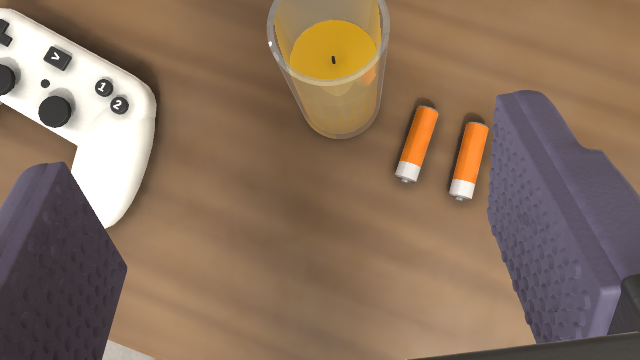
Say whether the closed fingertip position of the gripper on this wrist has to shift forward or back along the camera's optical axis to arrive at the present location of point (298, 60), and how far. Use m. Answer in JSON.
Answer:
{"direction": "forward", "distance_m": 0.167}

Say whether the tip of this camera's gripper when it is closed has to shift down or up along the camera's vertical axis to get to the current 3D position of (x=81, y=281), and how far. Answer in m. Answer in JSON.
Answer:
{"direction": "down", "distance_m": 0.020}

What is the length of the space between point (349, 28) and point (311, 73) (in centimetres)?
3.2

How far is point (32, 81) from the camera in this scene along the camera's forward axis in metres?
0.355

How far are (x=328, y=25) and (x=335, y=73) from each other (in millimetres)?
27

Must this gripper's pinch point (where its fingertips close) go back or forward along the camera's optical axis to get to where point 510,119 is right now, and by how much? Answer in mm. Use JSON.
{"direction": "back", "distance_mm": 23}

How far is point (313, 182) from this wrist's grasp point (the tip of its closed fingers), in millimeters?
235

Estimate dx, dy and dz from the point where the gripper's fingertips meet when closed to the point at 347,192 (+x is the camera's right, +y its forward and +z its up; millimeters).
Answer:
(25, 232, -6)

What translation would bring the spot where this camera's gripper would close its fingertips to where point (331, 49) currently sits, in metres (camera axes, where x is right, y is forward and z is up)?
(0.013, 0.166, 0.073)

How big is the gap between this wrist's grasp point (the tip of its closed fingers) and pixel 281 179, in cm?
23.7

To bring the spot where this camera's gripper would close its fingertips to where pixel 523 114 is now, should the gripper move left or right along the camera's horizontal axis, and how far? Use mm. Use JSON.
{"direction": "right", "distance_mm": 48}

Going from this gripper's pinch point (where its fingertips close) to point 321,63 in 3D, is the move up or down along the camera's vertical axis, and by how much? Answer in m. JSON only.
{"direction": "up", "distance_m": 0.066}

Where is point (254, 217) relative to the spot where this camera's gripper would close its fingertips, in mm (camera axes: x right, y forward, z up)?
(-37, 235, -23)

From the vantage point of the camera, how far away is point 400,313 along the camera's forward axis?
0.351 meters

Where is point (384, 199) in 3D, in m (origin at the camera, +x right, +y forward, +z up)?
(0.043, 0.360, -0.013)

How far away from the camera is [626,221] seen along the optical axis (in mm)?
84

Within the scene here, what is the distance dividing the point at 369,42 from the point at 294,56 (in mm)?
41

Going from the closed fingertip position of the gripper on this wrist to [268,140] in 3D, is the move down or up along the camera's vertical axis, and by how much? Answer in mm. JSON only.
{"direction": "up", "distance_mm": 29}

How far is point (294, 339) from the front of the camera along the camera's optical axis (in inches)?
13.94

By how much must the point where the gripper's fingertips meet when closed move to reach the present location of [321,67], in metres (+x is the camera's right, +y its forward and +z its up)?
(0.008, 0.165, 0.064)
